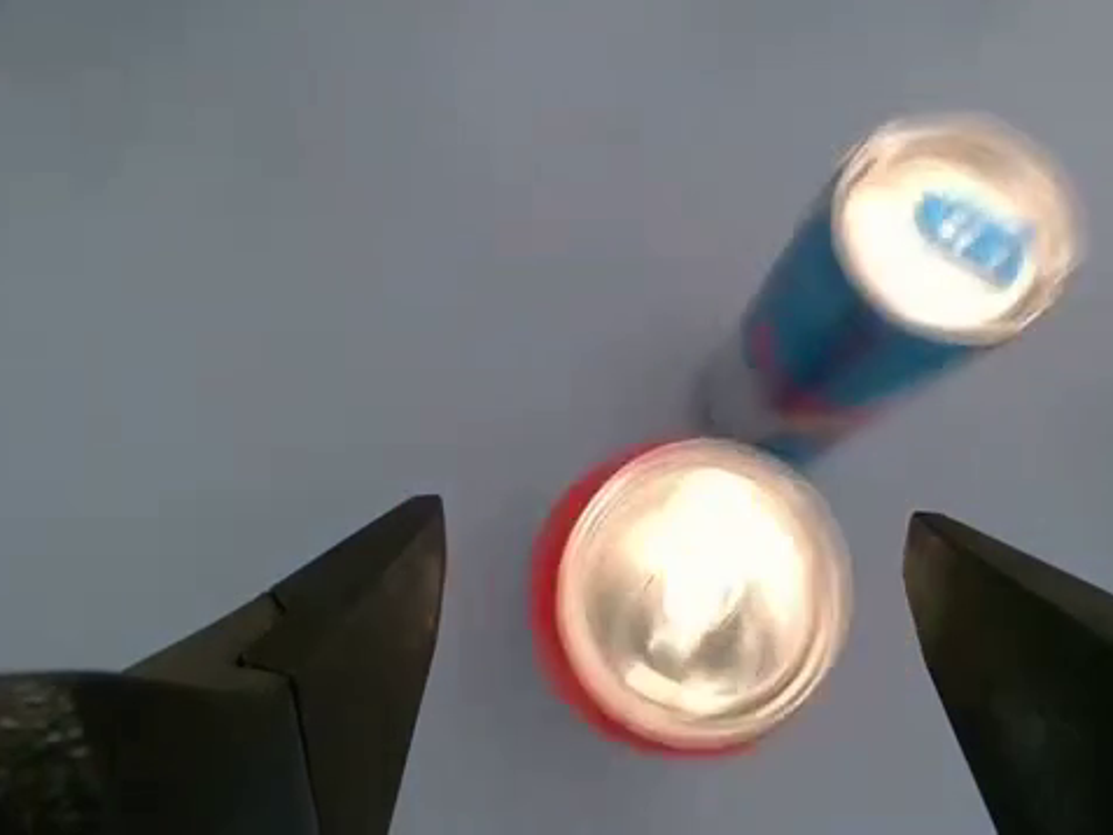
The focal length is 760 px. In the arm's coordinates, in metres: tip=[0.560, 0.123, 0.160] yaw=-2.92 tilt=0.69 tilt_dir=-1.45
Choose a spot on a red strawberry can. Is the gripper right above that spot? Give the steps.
Red strawberry can: at (682, 588)
Going straight down, the gripper lands at: (649, 580)
Offset right in the picture ≈ 0.007 m
Offset up in the picture ≈ -0.002 m
Picture right, in the arm's axes = (cos(yaw), sin(yaw)) = (cos(-2.92), sin(-2.92)) = (-0.976, -0.220)
Picture up, in the arm's axes = (-sin(yaw), cos(yaw)) = (0.220, -0.976)
Move = offset right * picture right + offset up * picture up = 0.007 * (-0.976, -0.220) + (-0.002) * (0.220, -0.976) = (-0.007, 0.000) m
Target = tip + move = (0.560, 0.123) + (-0.007, 0.000) = (0.553, 0.123) m
Length of the move = sqrt((-0.007)^2 + 0.000^2) = 0.007 m
Lined up (within 0.02 m)? 0.007 < 0.02, so yes
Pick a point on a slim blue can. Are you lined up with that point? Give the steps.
Slim blue can: at (922, 253)
Going straight down, the gripper lands at: (649, 580)
Offset right in the picture ≈ 0.057 m
Offset up in the picture ≈ 0.066 m
Picture right, in the arm's axes = (cos(yaw), sin(yaw)) = (cos(-2.92), sin(-2.92)) = (-0.976, -0.220)
Picture up, in the arm's axes = (-sin(yaw), cos(yaw)) = (0.220, -0.976)
Move = offset right * picture right + offset up * picture up = 0.057 * (-0.976, -0.220) + 0.066 * (0.220, -0.976) = (-0.041, -0.077) m
Target = tip + move = (0.560, 0.123) + (-0.041, -0.077) = (0.519, 0.046) m
Length of the move = sqrt((-0.041)^2 + (-0.077)^2) = 0.087 m
Lined up (within 0.02 m)? 0.087 >= 0.02, so no
